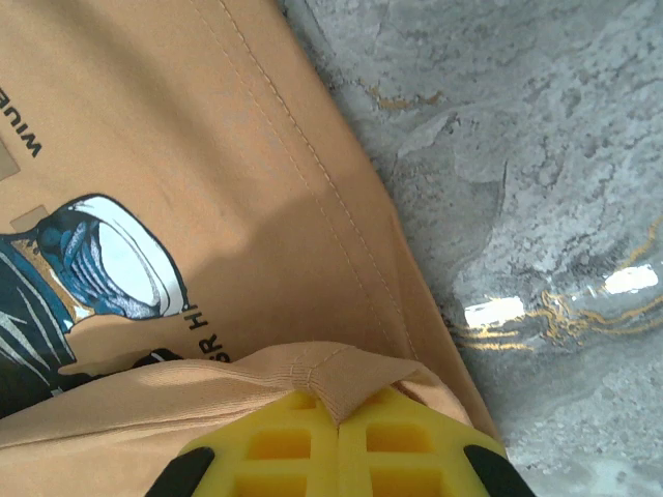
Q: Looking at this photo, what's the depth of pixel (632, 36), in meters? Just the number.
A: 0.079
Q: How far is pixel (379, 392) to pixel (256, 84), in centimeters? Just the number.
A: 7.9
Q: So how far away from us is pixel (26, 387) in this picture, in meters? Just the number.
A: 0.186
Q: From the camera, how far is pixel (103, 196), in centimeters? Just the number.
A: 12.9
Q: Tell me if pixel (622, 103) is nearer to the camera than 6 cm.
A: no
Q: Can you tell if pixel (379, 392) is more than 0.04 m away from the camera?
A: yes
